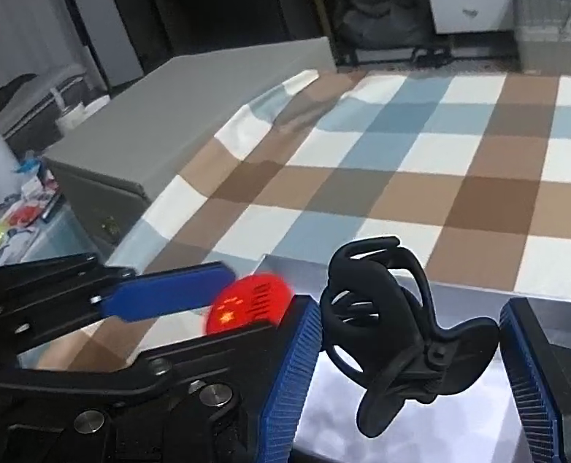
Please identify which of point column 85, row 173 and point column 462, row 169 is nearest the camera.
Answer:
Point column 462, row 169.
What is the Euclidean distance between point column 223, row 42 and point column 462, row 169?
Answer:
About 2.08 m.
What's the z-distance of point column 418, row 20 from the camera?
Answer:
About 1.65 m.
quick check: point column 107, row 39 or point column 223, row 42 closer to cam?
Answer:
Point column 223, row 42.
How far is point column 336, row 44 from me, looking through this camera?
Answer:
About 1.90 m.
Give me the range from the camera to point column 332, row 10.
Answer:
About 1.91 m.
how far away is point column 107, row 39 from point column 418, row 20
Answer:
About 2.17 m.
